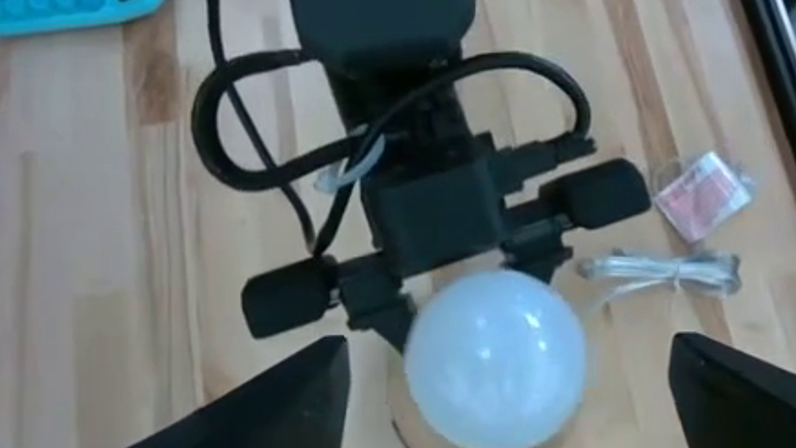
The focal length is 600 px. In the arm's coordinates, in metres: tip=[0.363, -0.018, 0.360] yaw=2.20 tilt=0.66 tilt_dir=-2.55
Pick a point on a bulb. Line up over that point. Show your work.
Bulb: pixel (494, 365)
Spot straight below the gripper: (470, 428)
Gap right in the image ≈ 0.000 m
Gap up in the image ≈ 0.011 m
Image right, in the arm's axes = (cos(yaw), sin(yaw)) = (cos(2.20), sin(2.20)) = (-0.589, 0.808)
Image up, in the arm's axes = (-sin(yaw), cos(yaw)) = (-0.808, -0.589)
Move = gap right × image right + gap up × image up = 0.000 × (-0.589, 0.808) + 0.011 × (-0.808, -0.589) = (-0.009, -0.006) m
New position = tip + move = (0.363, -0.018) + (-0.009, -0.006) = (0.354, -0.024) m
Distance to move = √((-0.009)² + (-0.006)²) = 0.011 m
Lined up already (within 0.02 m)? 0.011 < 0.02, so yes
